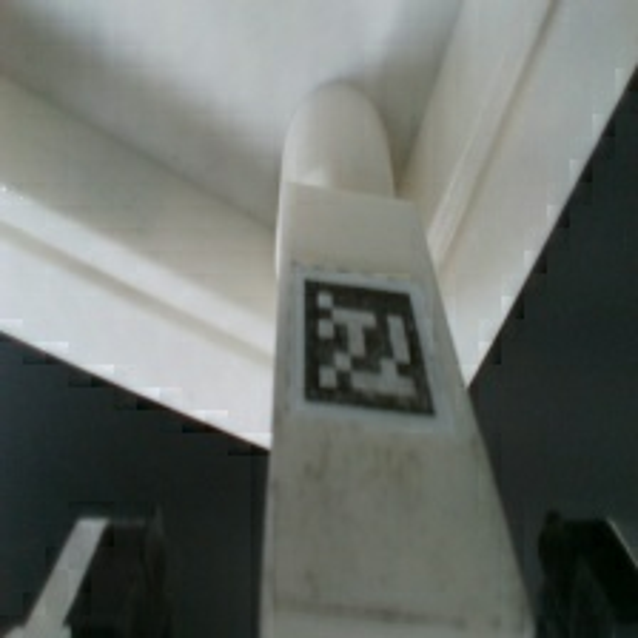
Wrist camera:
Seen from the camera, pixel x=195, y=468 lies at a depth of 19.6 cm.
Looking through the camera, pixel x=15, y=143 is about 11.7 cm away.
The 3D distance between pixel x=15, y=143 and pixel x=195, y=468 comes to 10.3 cm.
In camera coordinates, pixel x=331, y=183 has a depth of 11.3 cm.
